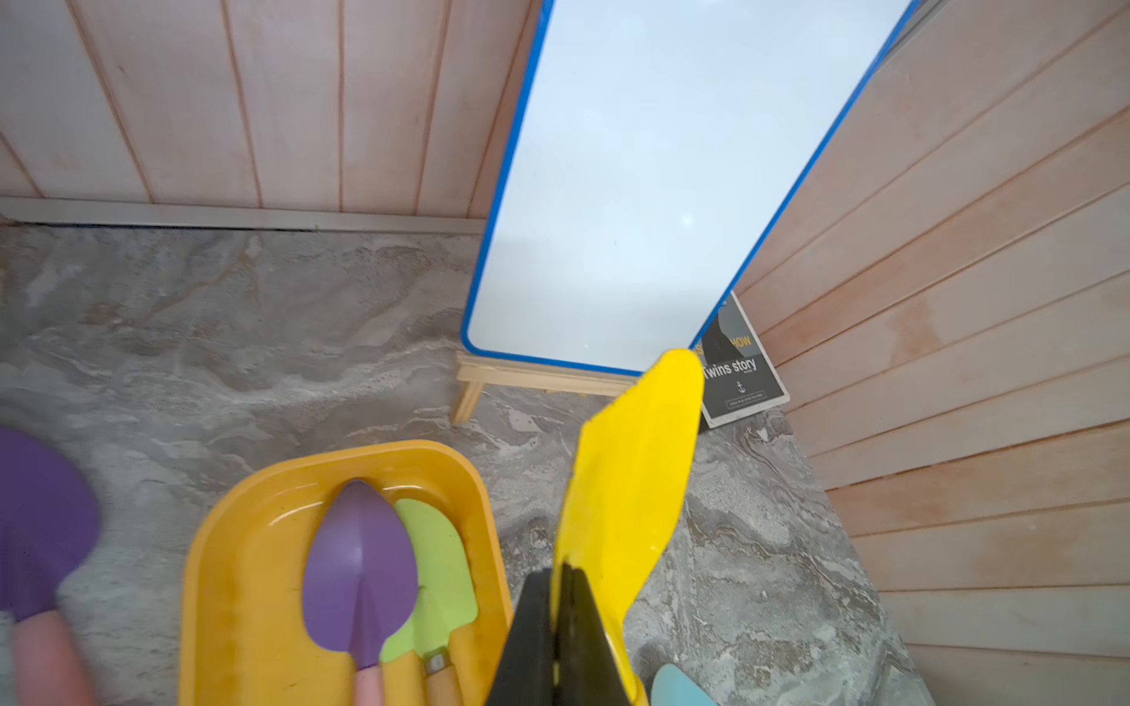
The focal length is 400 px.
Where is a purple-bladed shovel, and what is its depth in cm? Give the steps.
Position in the image: (359, 582)
Endpoints: (304, 575), (412, 610)
Span in the image = sqrt((412 - 304)**2 + (610 - 575)**2) = 114 px
Physical span ~ 7.3 cm
Depth = focal length * physical span / span in the image = 400 * 7.3 / 114 = 25.6 cm
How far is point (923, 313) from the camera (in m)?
0.488
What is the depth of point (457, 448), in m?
0.350
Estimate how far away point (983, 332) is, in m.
0.448
